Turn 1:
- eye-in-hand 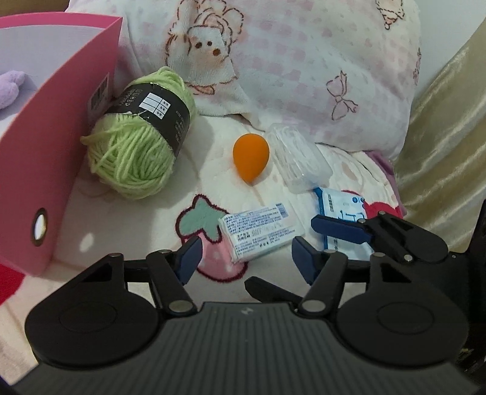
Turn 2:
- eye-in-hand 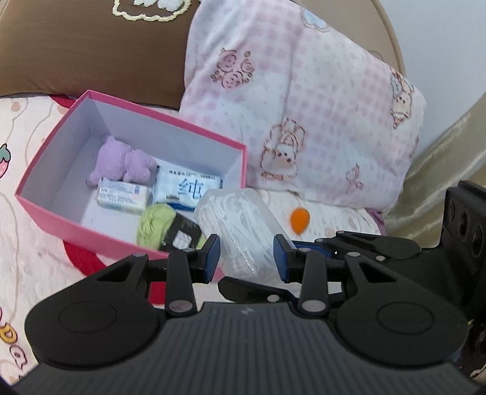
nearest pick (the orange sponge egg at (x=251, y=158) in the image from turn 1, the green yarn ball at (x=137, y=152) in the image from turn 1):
The green yarn ball.
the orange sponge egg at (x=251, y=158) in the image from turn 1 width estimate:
3.7 cm.
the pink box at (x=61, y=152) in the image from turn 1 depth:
10.6 cm.
